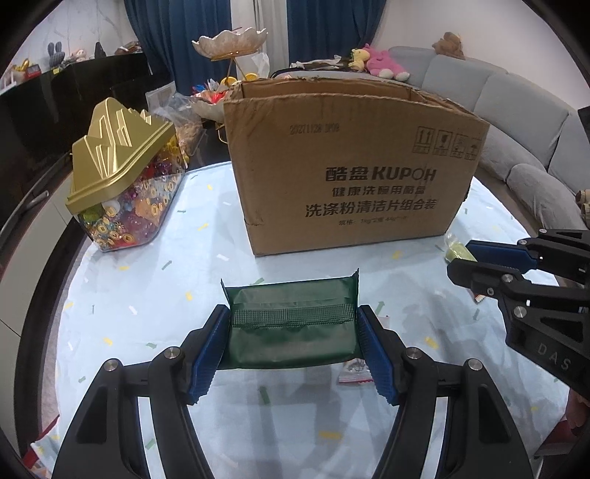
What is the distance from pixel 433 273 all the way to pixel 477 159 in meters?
0.128

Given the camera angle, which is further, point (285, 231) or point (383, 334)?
point (285, 231)

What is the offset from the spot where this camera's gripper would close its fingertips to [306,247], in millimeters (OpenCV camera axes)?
(14, -38, 91)

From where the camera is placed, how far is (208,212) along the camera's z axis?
283 millimetres

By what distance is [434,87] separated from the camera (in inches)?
49.50

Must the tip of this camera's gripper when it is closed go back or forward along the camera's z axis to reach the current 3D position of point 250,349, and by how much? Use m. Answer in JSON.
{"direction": "back", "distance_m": 0.029}

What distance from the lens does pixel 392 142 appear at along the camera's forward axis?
14.3 centimetres

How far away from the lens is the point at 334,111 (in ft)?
0.408

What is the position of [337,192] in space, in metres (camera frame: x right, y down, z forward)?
(0.037, -0.047, 0.175)

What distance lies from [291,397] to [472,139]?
0.261 m

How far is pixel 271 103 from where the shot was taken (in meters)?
0.117

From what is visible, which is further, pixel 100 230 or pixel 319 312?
pixel 100 230

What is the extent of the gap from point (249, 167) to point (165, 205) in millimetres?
205

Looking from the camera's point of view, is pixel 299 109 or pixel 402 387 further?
pixel 299 109

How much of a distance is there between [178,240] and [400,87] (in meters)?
0.352

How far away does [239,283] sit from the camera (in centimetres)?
20.8

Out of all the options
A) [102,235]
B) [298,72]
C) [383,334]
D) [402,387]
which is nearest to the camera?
[402,387]

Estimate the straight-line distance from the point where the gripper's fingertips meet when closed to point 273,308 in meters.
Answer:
0.021

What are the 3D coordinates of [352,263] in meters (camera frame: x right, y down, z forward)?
(0.059, 0.013, 0.218)

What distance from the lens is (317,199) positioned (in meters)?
0.179

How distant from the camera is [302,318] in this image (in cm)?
10.8

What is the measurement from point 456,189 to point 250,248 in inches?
8.93

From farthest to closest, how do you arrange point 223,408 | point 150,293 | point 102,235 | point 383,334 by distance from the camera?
point 102,235
point 150,293
point 223,408
point 383,334

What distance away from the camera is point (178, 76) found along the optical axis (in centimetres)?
164.7

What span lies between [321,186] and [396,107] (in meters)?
0.085

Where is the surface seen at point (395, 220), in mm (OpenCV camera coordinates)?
(102, -29, 206)

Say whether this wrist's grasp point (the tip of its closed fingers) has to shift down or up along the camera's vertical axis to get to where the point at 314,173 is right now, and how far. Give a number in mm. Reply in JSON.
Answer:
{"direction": "up", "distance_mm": 91}
